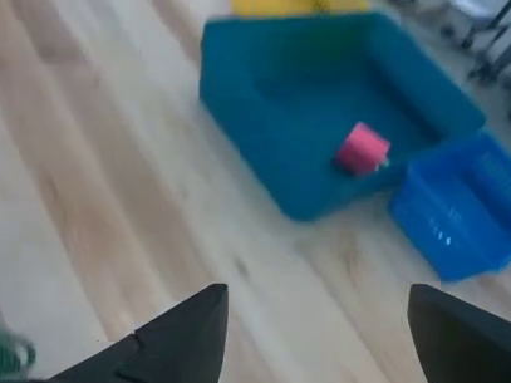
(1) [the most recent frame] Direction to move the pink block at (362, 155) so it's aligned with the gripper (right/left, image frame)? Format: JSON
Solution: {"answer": "left"}
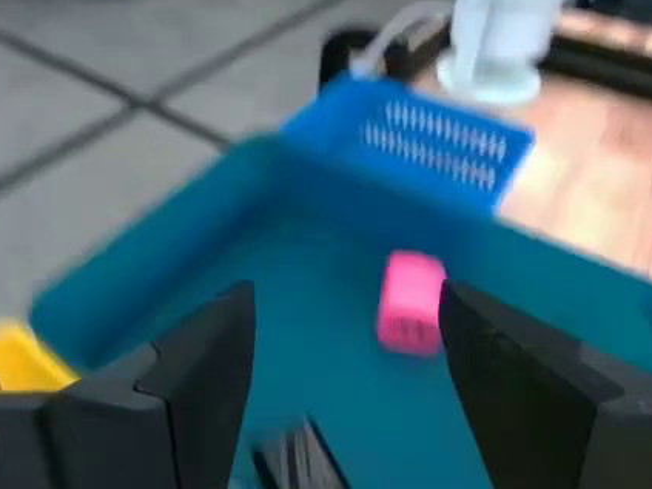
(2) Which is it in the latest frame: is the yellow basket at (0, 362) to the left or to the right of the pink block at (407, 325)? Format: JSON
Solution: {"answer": "left"}
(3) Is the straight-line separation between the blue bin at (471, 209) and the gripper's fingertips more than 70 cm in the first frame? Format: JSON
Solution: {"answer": false}
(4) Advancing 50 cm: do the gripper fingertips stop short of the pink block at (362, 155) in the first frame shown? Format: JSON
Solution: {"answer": false}
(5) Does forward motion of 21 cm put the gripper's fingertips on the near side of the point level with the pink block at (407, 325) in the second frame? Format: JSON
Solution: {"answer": false}
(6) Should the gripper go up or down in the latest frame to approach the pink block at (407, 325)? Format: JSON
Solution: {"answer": "down"}
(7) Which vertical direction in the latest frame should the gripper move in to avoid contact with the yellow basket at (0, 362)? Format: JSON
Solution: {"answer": "up"}
